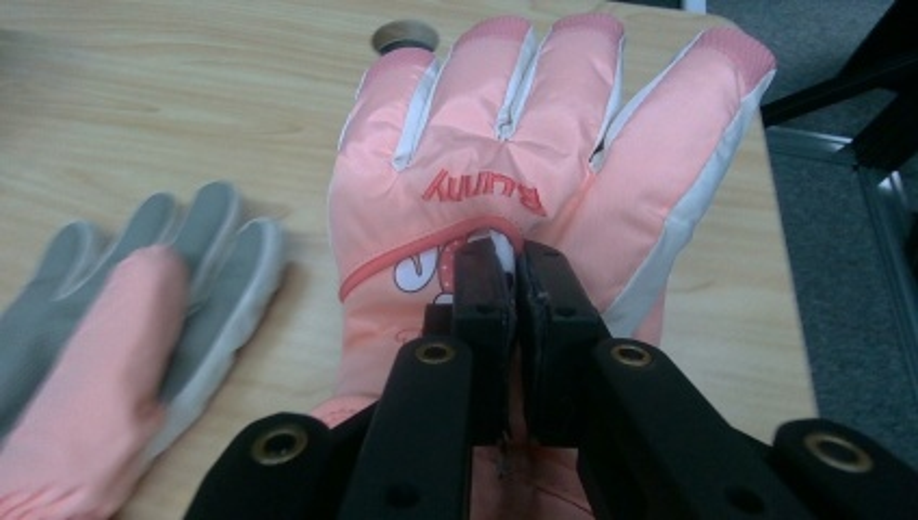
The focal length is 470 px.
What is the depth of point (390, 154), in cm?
13.8
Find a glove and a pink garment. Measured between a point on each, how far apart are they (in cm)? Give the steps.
Glove: at (492, 148), depth ~ 13.0 cm
Pink garment: at (72, 466), depth ~ 16.2 cm
Gap in the image plane ~ 17.6 cm
Depth gap = 16.2 - 13.0 = 3.2 cm
Straight-line distance = sqrt(gap in the image plane**2 + depth gap**2) = sqrt(17.6**2 + 3.2**2) = 17.9 cm
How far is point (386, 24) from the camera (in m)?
0.356
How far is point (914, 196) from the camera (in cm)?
106.4
